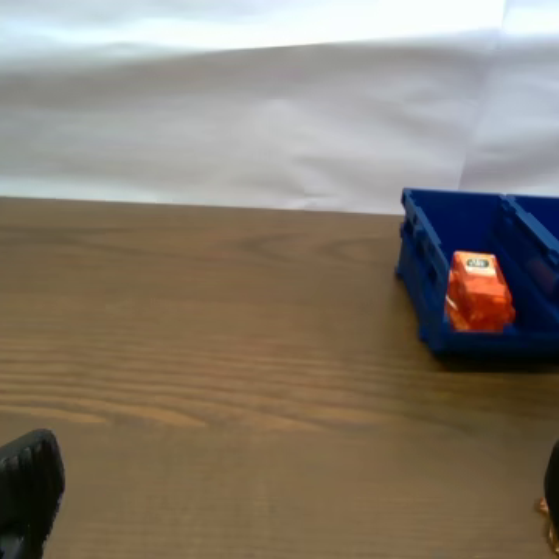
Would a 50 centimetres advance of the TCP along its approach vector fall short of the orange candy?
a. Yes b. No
b. No
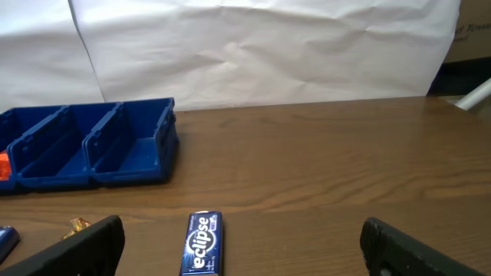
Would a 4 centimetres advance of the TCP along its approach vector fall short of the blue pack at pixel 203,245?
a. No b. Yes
b. Yes
